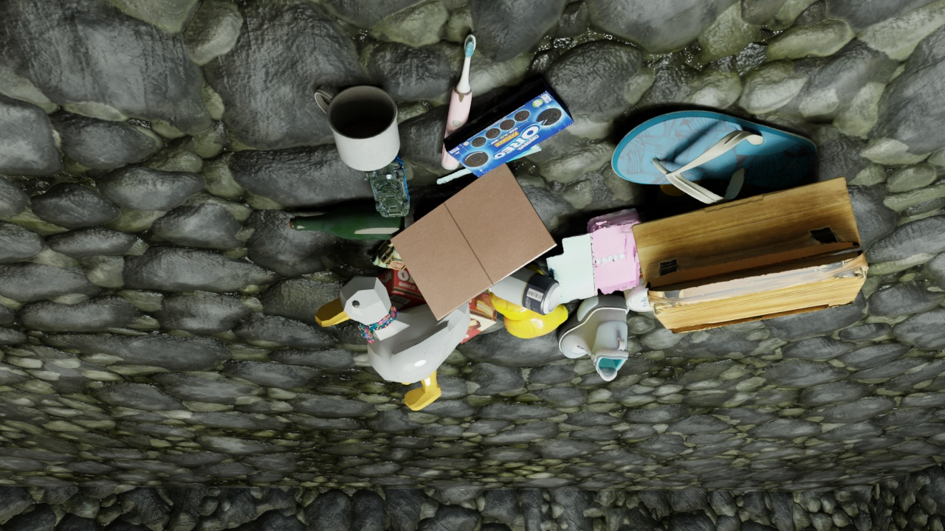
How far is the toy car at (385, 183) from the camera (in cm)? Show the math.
Edge pixels: (388, 164), (403, 217)
Physical span across the view ≈ 7.9 cm
Span in pixels = √((403 − 388)² + (217 − 164)²) = 55 px
Focal length ≈ 680 px
Distance from the camera = focal length × physical span ÷ span in pixels = 680 × 7.9 ÷ 55 = 97.7 cm
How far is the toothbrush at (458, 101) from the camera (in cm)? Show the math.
Edge pixels: (473, 35), (447, 170)
Physical span across the view ≈ 17.2 cm
Span in pixels = √((473 − 447)² + (170 − 35)²) = 137 px
Distance from the camera = focal length × physical span ÷ span in pixels = 680 × 17.2 ÷ 137 = 85.4 cm
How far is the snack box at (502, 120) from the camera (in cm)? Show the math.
Edge pixels: (457, 161), (557, 95)
Physical span across the view ≈ 15.4 cm
Span in pixels = √((557 − 457)² + (161 − 95)²) = 120 px
Distance from the camera = focal length × physical span ÷ span in pixels = 680 × 15.4 ÷ 120 = 87.3 cm
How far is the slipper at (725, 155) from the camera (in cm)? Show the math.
Edge pixels: (626, 134), (802, 182)
Physical span across the view ≈ 24.3 cm
Span in pixels = √((802 − 626)² + (182 − 134)²) = 182 px
Distance from the camera = focal length × physical span ÷ span in pixels = 680 × 24.3 ÷ 182 = 90.8 cm
